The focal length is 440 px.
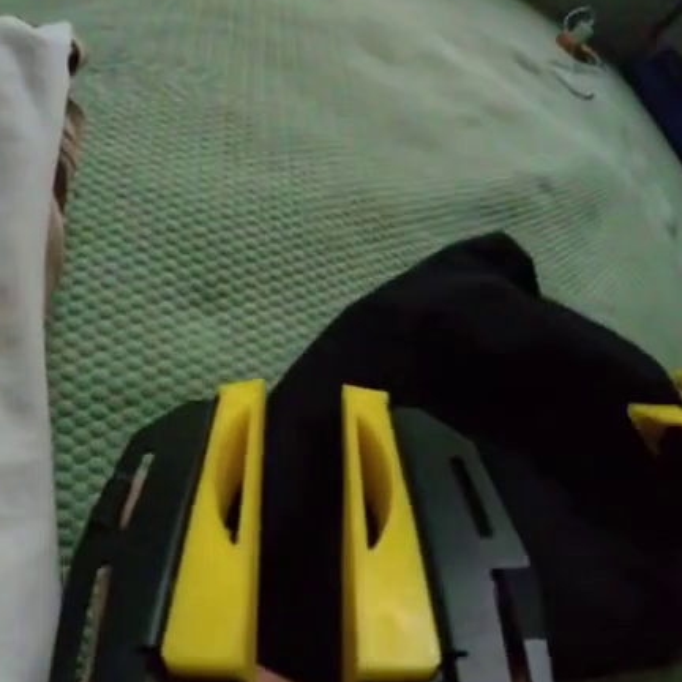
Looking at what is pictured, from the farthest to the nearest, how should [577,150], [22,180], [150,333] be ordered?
[577,150], [150,333], [22,180]

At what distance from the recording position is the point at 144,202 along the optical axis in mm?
226

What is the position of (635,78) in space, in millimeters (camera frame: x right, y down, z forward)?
(1057, -981, 1268)

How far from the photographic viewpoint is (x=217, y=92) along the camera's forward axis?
29.2 centimetres

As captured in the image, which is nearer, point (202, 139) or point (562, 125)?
point (202, 139)

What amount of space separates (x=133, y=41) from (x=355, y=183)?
21.1 cm

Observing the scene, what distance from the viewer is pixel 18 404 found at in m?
0.120

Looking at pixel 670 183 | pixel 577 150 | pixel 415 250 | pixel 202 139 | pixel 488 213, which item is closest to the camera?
pixel 202 139

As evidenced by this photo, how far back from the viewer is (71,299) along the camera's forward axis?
188mm

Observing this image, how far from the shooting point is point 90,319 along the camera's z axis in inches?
7.43

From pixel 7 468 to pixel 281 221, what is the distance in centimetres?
20.4

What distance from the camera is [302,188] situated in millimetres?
286

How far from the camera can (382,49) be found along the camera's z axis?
446 millimetres

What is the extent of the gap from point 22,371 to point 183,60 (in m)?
0.283

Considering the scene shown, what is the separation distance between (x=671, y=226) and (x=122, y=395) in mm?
920

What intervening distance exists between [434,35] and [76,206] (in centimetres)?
57.9

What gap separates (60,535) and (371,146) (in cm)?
33.8

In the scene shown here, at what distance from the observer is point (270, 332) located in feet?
0.769

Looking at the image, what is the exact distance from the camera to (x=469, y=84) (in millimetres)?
514

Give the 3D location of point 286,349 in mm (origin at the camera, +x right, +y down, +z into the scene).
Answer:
(-29, 4, 235)

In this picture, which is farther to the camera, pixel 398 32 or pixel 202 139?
pixel 398 32

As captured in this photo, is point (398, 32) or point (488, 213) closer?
point (488, 213)

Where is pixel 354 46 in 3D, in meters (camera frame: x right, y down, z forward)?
(0.019, -0.312, 0.419)
